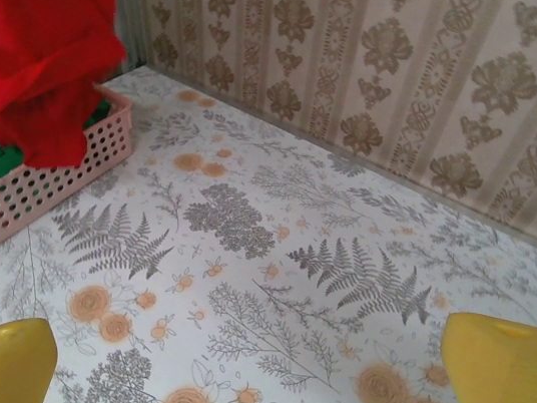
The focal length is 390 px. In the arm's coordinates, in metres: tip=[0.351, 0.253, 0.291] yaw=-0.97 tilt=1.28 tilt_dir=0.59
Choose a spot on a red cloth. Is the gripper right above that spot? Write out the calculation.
Red cloth: pixel (17, 32)
Going straight down, the gripper lands: below the image
Offset right in the image ≈ -0.183 m
Offset up in the image ≈ 0.273 m
Image right, in the arm's axes = (cos(yaw), sin(yaw)) = (cos(-0.97), sin(-0.97)) = (0.565, -0.825)
Image up, in the arm's axes = (-sin(yaw), cos(yaw)) = (0.825, 0.565)
Move = offset right · image right + offset up · image up = -0.183 · (0.565, -0.825) + 0.273 · (0.825, 0.565) = (0.122, 0.305) m
Goal = tip + move = (0.351, 0.253) + (0.122, 0.305) = (0.473, 0.558) m
Distance to move = √(0.122² + 0.305²) = 0.328 m
Lined up (within 0.02 m)? 0.328 ≥ 0.02, so no
